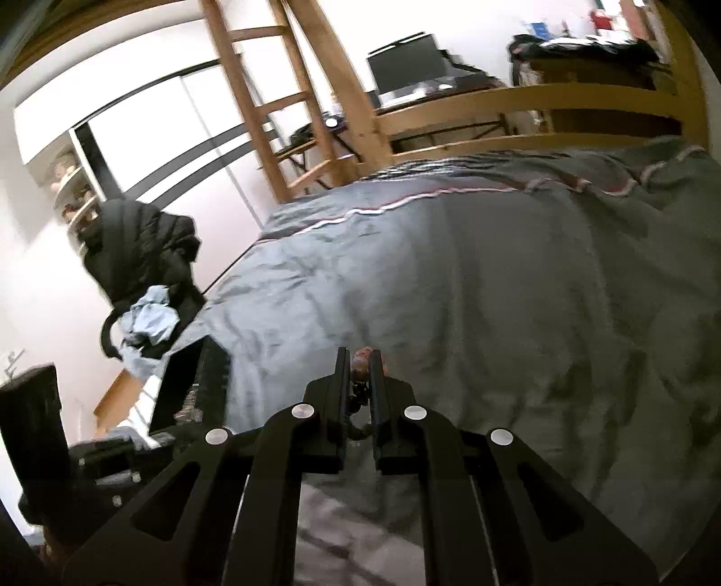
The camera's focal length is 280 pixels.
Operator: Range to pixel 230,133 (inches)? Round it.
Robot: 81 in
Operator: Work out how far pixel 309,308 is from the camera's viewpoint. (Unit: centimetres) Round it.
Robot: 44 cm
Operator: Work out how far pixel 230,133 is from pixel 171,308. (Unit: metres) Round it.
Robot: 1.82 m
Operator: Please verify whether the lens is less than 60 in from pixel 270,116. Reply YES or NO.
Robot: NO
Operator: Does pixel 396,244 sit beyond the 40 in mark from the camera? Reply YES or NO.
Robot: NO
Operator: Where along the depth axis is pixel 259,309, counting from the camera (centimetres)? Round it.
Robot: 50 cm
